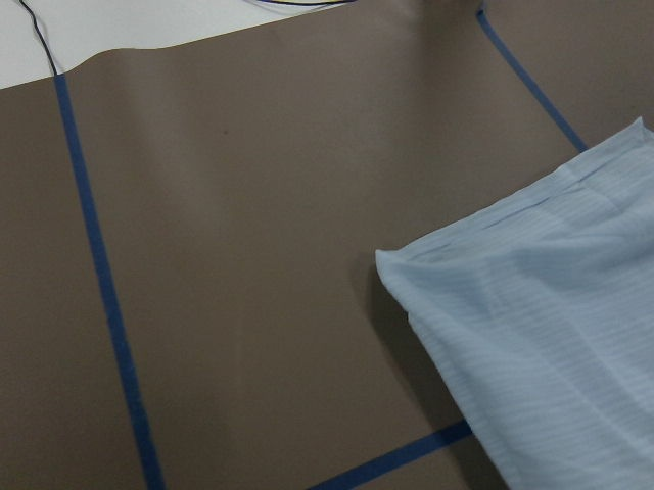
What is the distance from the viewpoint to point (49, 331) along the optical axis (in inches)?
12.63

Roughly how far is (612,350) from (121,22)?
2.139ft

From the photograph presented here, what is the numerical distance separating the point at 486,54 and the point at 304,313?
0.310 meters

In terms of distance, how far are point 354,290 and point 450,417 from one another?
4.11 inches

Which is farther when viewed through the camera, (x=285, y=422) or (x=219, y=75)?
(x=219, y=75)

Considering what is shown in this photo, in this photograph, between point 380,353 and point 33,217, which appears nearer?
point 380,353

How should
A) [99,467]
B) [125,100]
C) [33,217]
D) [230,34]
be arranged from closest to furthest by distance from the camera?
[99,467] < [33,217] < [125,100] < [230,34]

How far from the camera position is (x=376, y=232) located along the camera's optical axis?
0.362 metres

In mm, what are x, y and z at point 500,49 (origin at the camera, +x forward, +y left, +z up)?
(456, -166, 191)

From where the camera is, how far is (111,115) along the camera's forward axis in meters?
0.406

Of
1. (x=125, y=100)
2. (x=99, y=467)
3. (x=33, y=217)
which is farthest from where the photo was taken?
(x=125, y=100)

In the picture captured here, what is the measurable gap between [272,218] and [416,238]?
11.1 centimetres

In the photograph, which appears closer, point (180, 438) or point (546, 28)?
point (180, 438)

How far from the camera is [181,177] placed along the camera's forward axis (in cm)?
38.0

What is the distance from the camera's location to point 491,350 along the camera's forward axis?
12.59 inches

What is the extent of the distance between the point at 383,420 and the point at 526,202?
0.670 ft

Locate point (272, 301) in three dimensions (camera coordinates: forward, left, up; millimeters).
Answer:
(335, 39, -38)

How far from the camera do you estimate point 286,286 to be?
13.41 inches

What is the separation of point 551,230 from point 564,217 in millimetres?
18

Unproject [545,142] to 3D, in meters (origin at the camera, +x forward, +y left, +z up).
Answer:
(0.407, -0.186, 0.090)

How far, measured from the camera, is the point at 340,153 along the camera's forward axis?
1.297 ft

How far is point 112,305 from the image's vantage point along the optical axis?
330 mm

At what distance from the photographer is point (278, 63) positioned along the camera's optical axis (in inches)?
17.32
